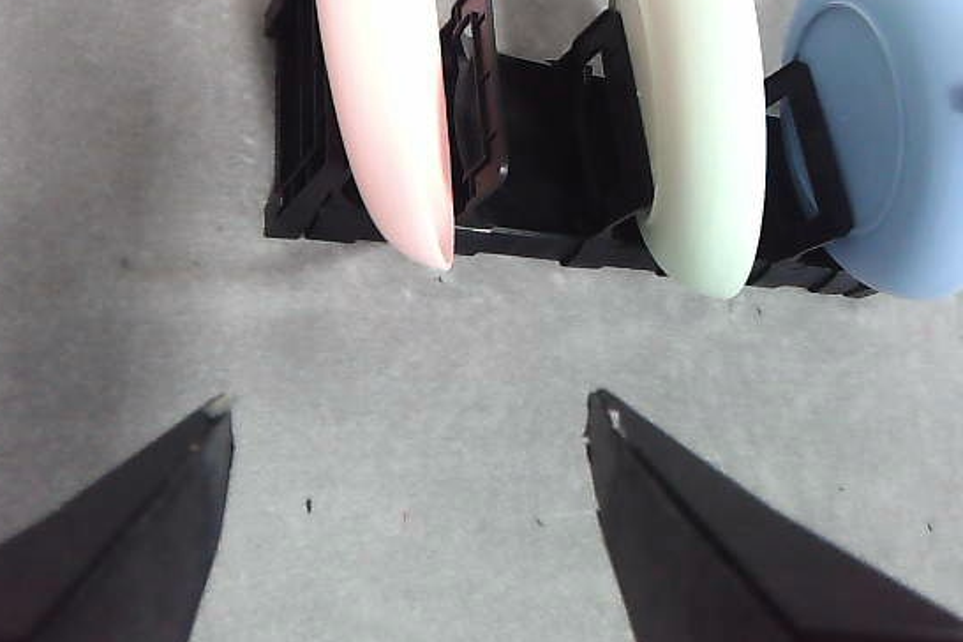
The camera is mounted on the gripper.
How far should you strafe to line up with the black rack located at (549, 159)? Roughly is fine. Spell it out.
three inches right
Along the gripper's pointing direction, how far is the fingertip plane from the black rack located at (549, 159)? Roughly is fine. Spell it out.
thirteen inches
